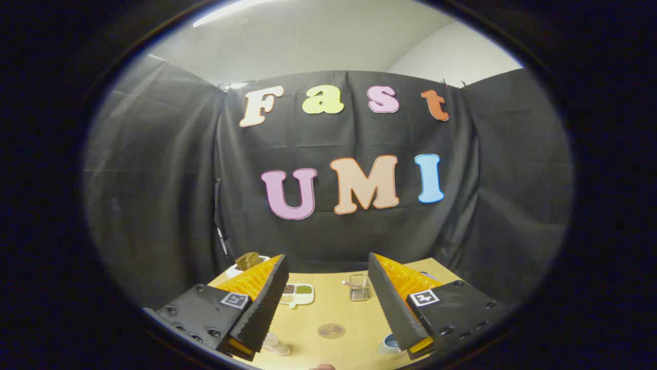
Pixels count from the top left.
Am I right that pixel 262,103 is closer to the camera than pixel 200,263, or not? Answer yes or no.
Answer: No
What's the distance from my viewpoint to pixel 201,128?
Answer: Approx. 70.8 centimeters
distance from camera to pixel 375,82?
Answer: Approx. 85.6 centimeters
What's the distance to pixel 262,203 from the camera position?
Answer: Approx. 85.9 centimeters
